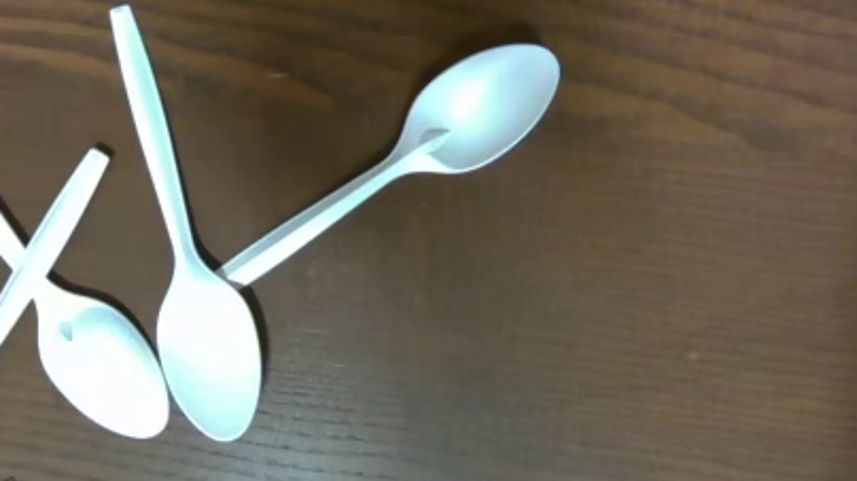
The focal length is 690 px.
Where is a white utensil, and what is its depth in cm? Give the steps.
Position in the image: (204, 327)
Edges: (124, 7), (232, 439)
Span in pixels = √((232 − 124)² + (439 − 7)²) = 445 px
Actual span ≈ 16.9 cm
Distance from the camera = focal length × actual span ÷ span in pixels = 690 × 16.9 ÷ 445 = 26.2 cm
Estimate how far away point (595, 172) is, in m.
0.265
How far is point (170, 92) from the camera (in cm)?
26.2
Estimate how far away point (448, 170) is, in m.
0.254
